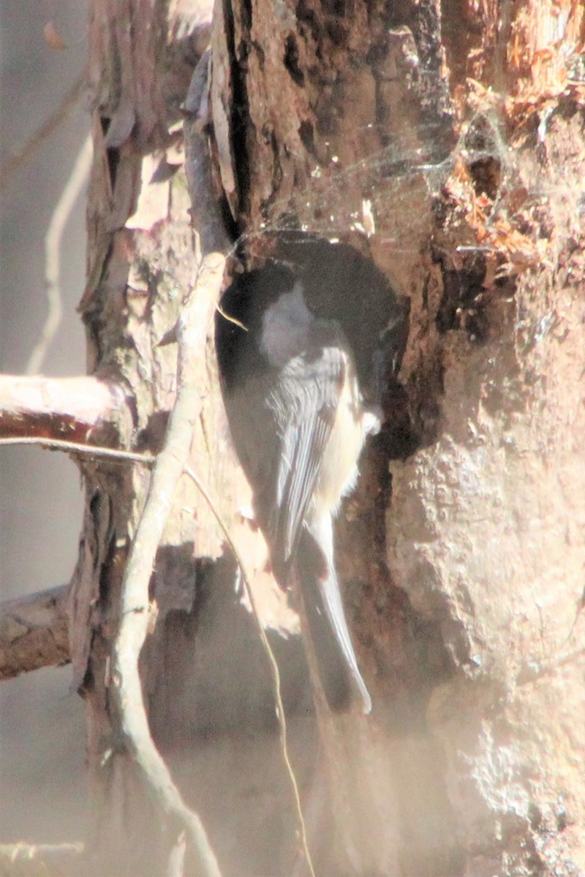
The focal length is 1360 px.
| the spot at pixel (564,720) vs the spot at pixel (343,401) closest | the spot at pixel (564,720) |
| the spot at pixel (343,401) / the bird at pixel (295,433) distance | 1.7 centimeters |
| Euclidean distance the spot at pixel (362,528) to the spot at pixel (196,585) | 5.9 centimeters |
| the bird at pixel (295,433) depth estimate | 36.1 centimeters |
| estimated depth of the spot at pixel (362,528) | 32.1 centimeters |
| the spot at pixel (196,585) camera distance | 35.9 centimeters |
